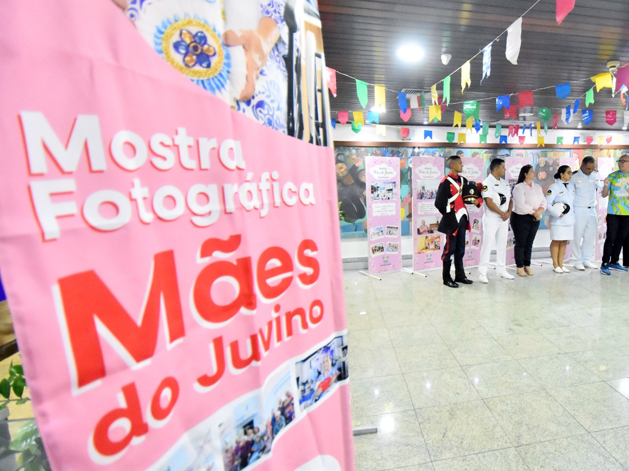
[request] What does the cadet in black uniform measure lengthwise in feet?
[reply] 5.7
